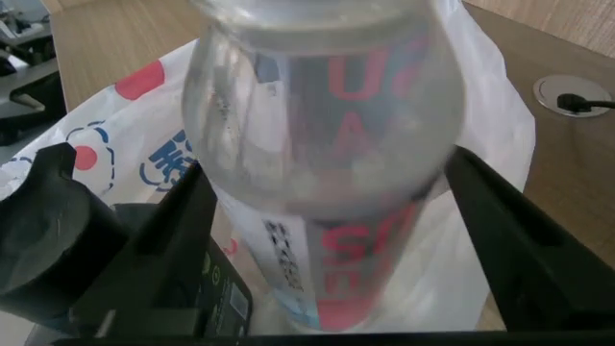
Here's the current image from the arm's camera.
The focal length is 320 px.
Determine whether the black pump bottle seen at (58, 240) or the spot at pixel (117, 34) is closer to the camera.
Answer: black pump bottle seen at (58, 240)
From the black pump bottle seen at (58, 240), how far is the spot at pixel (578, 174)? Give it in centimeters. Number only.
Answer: 29.8
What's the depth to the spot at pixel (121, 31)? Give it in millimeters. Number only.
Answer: 441
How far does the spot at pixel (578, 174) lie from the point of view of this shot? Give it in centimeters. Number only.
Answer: 22.6
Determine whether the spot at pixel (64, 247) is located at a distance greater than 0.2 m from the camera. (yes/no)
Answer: No.
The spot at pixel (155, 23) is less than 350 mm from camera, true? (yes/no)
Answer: No.
